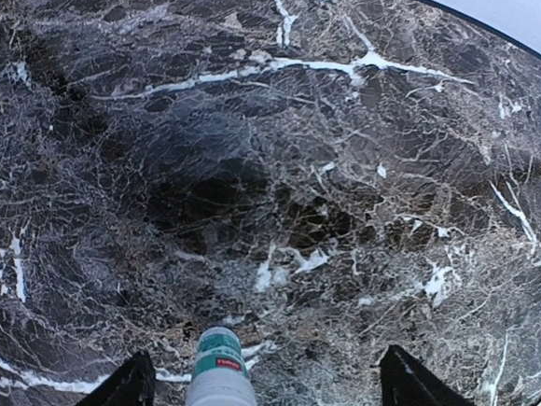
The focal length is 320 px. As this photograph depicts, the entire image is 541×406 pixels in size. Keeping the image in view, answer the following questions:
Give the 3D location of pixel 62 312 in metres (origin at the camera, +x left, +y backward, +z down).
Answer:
(0.118, -0.149, 0.063)

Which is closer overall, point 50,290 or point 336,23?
point 50,290

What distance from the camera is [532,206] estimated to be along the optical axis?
0.22 m

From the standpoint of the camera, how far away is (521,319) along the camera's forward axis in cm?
20.0

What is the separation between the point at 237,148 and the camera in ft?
0.59

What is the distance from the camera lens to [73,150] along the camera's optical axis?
6.46 inches

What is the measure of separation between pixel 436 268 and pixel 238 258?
0.428 feet

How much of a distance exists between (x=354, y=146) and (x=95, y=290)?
0.577 ft

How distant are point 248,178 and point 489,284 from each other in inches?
7.61

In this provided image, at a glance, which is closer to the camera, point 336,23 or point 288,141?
point 288,141

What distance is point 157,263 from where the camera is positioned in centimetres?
16.3

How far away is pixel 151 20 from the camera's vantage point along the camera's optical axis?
18.6 cm

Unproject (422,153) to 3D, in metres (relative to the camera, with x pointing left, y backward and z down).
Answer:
(-0.105, -0.203, -0.034)

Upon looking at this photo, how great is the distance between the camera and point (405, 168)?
7.80 inches

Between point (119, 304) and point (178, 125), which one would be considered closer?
point (119, 304)

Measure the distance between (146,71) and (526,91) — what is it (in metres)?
0.35

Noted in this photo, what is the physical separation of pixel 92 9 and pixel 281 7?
0.461ft

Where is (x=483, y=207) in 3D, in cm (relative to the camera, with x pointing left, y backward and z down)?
(-16.2, -20.6, 0.4)

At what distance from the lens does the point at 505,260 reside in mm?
204

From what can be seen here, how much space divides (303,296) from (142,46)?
186 millimetres

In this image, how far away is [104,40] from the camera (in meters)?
0.18
